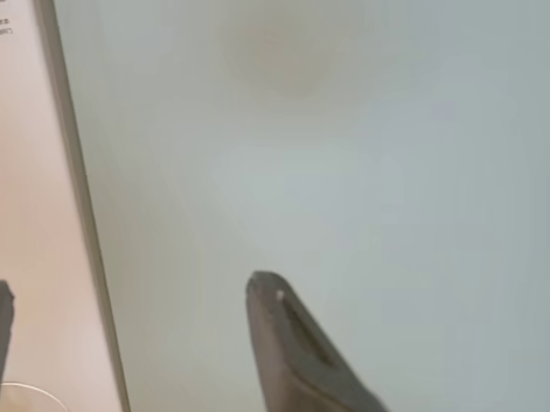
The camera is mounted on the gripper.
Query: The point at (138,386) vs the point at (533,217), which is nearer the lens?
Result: point at (533,217)
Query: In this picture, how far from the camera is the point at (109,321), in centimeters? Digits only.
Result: 50.9
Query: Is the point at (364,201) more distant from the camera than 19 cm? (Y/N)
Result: Y
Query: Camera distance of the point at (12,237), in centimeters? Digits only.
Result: 44.4
